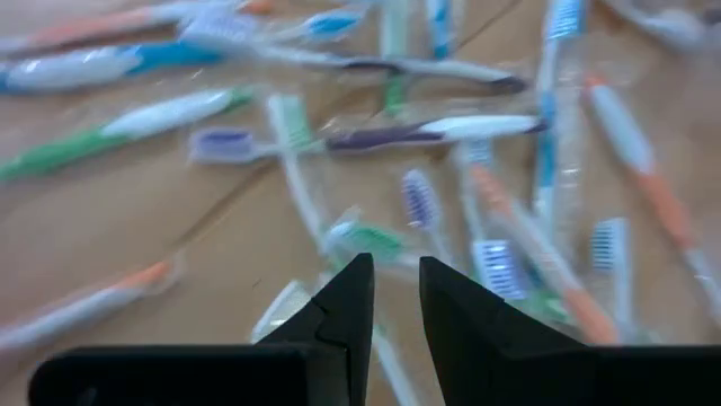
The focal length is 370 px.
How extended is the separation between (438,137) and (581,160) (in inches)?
3.58

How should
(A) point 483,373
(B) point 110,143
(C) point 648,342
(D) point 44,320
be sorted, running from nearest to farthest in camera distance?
(A) point 483,373 → (D) point 44,320 → (B) point 110,143 → (C) point 648,342

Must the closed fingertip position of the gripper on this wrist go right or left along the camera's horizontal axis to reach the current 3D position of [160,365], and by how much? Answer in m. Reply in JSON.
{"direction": "left", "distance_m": 0.030}

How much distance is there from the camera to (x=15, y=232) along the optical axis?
6.48 inches

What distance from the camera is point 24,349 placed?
15.0 cm

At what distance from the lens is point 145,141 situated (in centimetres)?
18.1

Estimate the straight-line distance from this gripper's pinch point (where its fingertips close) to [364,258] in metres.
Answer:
0.01

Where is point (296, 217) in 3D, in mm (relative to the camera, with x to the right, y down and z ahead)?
(-34, 5, 186)

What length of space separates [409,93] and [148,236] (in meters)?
0.15

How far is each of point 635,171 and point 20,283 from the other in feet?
1.08

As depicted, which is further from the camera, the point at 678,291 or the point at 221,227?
the point at 678,291

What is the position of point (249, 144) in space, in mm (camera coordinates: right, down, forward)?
(-59, -32, 188)

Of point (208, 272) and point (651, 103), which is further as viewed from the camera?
point (651, 103)

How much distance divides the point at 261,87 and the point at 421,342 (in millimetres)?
157

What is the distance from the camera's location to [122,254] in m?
0.17

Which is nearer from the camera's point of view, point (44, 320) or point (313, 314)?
point (313, 314)

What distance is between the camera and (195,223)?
0.583 ft

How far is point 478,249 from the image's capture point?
190mm

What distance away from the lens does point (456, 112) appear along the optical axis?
0.681ft

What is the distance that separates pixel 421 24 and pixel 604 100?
0.12 metres

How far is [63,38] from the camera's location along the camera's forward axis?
182 mm

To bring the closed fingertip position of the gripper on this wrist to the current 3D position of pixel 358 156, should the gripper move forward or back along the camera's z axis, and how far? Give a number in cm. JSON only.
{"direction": "forward", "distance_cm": 8.6}

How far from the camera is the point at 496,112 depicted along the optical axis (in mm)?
212

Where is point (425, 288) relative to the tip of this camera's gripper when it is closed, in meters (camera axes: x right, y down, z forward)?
(0.006, 0.002, -0.014)

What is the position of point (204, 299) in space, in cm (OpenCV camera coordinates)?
(-7.5, 4.4, 17.2)

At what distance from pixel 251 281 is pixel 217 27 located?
0.13 meters

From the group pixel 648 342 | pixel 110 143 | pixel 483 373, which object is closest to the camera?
pixel 483 373
